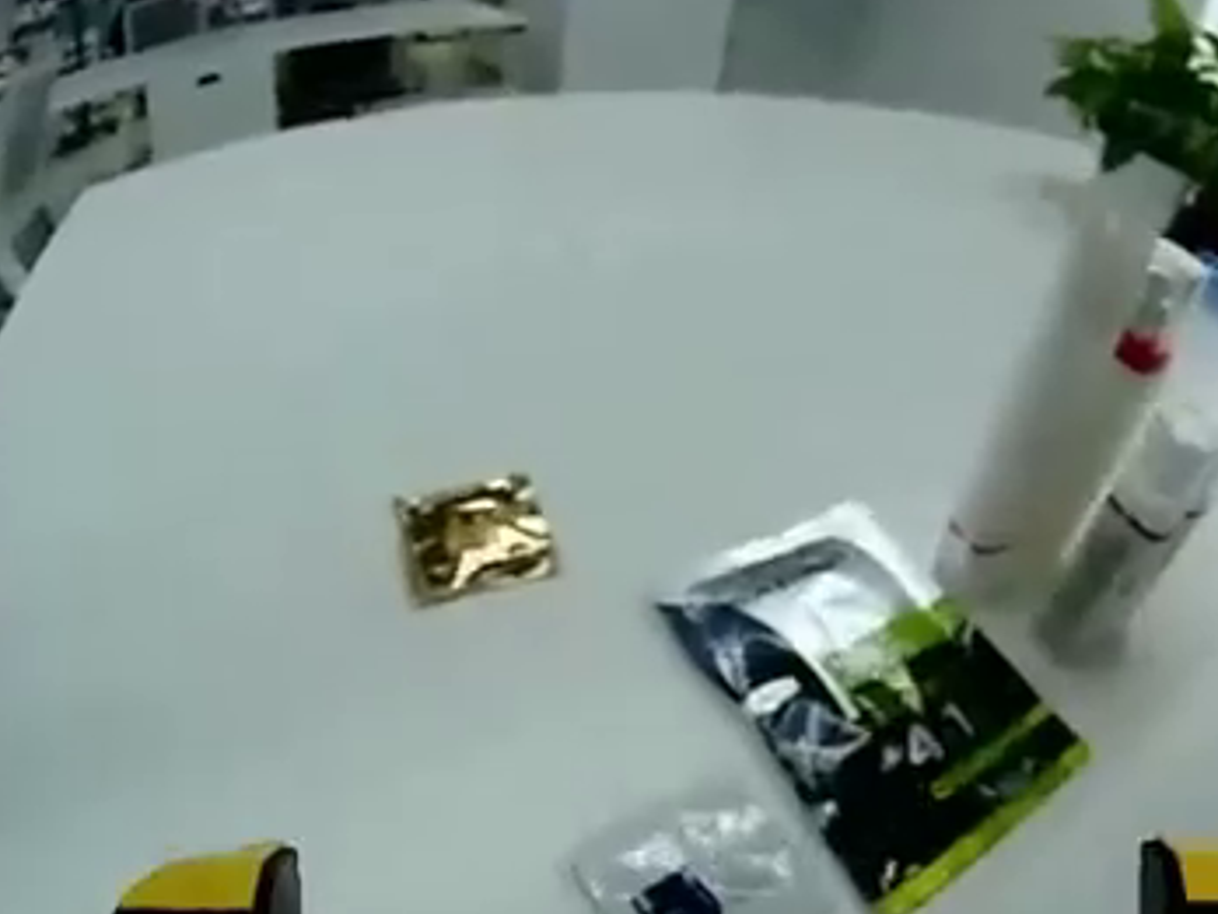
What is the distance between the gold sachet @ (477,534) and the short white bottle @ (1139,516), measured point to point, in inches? Straight line: 10.5 inches.
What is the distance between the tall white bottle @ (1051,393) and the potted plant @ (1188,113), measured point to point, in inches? Straight line: 33.5 inches.
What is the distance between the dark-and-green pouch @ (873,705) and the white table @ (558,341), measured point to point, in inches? Straight line: 11.1 inches.
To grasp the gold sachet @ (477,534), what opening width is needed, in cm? Approximately 6.4 centimeters.
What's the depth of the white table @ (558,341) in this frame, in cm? 42.6 centimeters from the camera.
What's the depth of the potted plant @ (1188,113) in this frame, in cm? That's 69.2 centimeters.
